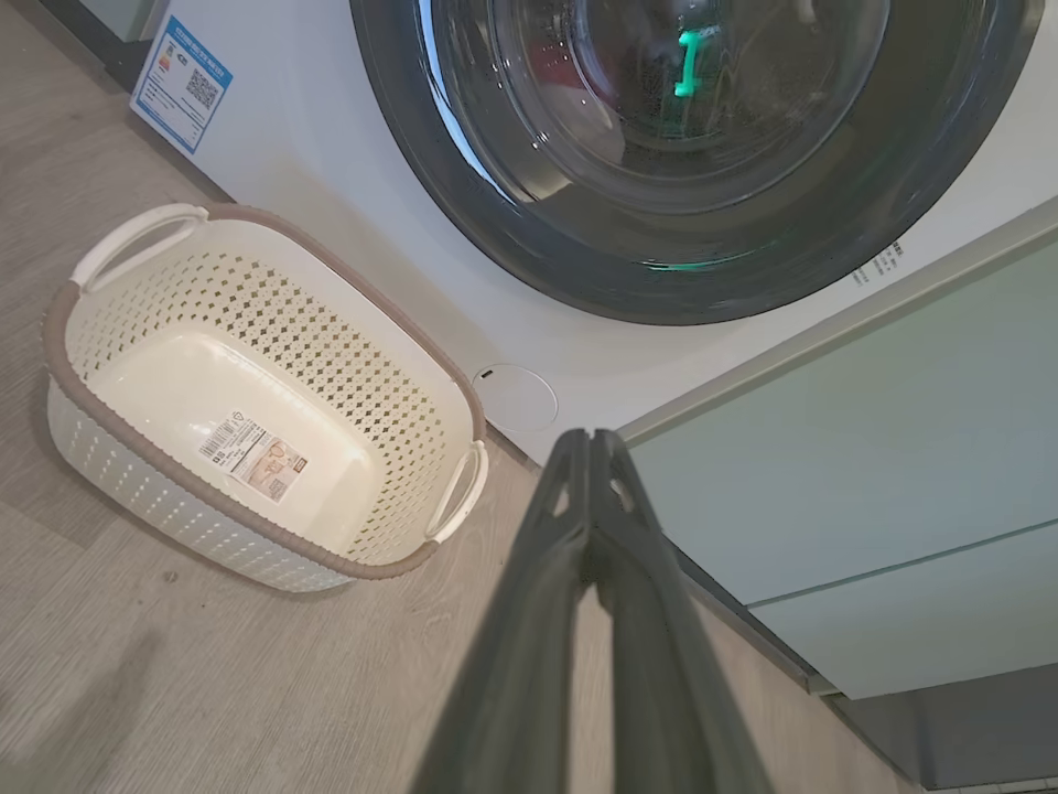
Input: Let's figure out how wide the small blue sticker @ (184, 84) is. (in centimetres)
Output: 7.5 centimetres.
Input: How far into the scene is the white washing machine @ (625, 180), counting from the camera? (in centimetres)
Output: 47.4 centimetres.
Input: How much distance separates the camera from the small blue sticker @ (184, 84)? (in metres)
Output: 0.488 metres.
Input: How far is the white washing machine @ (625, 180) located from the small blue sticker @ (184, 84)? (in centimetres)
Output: 42.7 centimetres.
